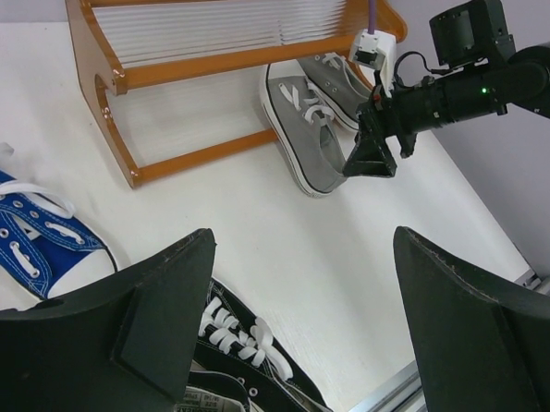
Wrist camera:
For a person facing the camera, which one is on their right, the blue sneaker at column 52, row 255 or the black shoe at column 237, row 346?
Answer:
the blue sneaker
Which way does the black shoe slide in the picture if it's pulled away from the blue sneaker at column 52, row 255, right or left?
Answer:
right
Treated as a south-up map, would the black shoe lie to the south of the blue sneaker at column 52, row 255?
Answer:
no
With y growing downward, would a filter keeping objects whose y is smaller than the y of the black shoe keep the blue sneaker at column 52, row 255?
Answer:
yes
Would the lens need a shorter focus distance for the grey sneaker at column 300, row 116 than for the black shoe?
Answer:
no
